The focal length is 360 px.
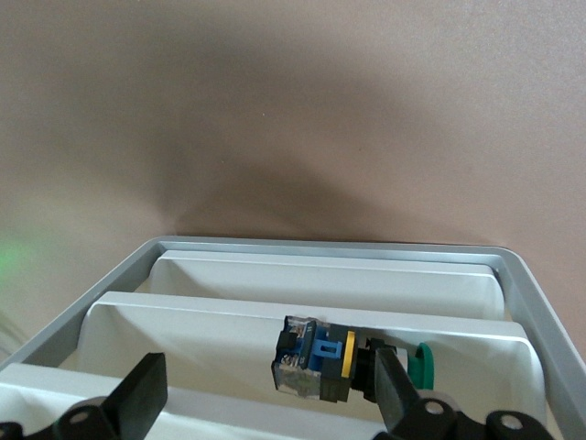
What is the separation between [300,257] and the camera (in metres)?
0.263

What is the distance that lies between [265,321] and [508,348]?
0.123 meters

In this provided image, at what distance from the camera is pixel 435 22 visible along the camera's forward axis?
7.39 inches

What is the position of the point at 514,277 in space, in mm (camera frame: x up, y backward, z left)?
(-32, -214, -132)

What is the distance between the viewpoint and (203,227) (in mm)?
297

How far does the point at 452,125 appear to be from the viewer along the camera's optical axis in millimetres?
210

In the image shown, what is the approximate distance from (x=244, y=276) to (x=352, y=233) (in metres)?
0.087

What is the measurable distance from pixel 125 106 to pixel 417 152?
0.210m

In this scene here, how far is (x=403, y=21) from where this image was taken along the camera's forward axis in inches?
7.54

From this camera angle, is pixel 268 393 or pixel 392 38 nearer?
pixel 392 38

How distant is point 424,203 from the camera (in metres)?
0.238

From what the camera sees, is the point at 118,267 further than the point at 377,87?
Yes

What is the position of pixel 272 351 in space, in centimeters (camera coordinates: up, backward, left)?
(-7.4, -20.5, 1.4)

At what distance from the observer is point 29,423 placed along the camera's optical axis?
180 millimetres

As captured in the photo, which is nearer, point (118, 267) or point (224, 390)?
point (224, 390)

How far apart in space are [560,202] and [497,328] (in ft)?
0.327

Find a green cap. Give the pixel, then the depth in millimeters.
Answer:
[422,367], 169 millimeters

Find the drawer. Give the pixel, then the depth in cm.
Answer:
[183,307], 21.3 cm

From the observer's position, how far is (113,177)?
295 mm
